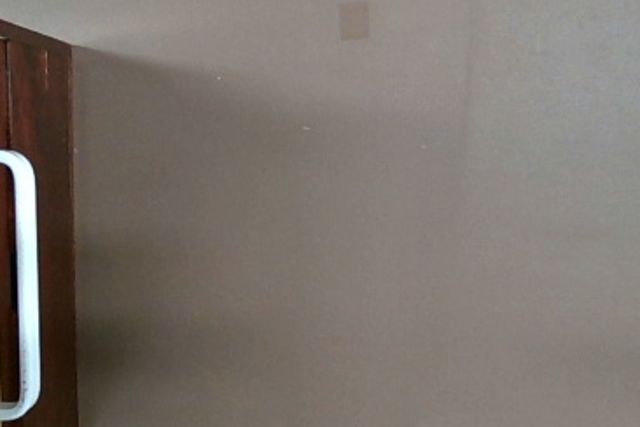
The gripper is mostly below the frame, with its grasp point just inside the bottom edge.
[INFO] L/R of the handle at [28, 286] w.r.t. gripper: left
[INFO] tool tip to the handle at [28, 286] along axis: 28 cm
